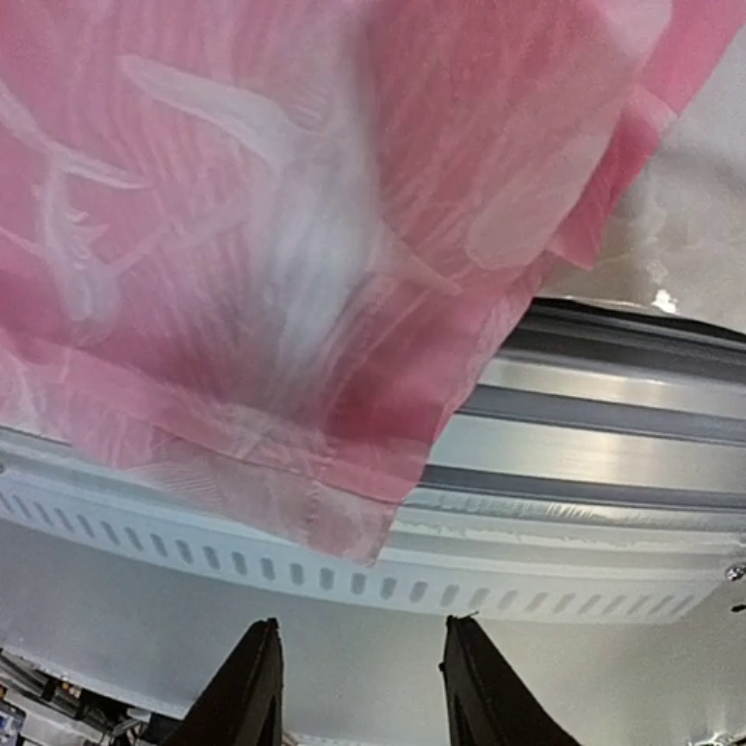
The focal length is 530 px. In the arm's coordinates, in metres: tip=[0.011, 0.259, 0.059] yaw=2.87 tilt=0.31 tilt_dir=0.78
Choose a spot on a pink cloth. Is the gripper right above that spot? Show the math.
Pink cloth: pixel (221, 247)
Going straight down, the gripper lands at: (390, 461)
Gap right in the picture ≈ -0.036 m
Gap up in the picture ≈ 0.053 m
Picture right, in the arm's axes = (cos(yaw), sin(yaw)) = (cos(2.87), sin(2.87)) = (-0.963, 0.268)
Picture up, in the arm's axes = (-sin(yaw), cos(yaw)) = (-0.268, -0.963)
Move = gap right · picture right + gap up · picture up = -0.036 · (-0.963, 0.268) + 0.053 · (-0.268, -0.963) = (0.020, -0.061) m
New position = tip + move = (0.011, 0.259) + (0.020, -0.061) = (0.031, 0.198) m
Distance to move = √(0.020² + (-0.061)²) = 0.064 m
Lined up (within 0.02 m)? 0.064 ≥ 0.02, so no
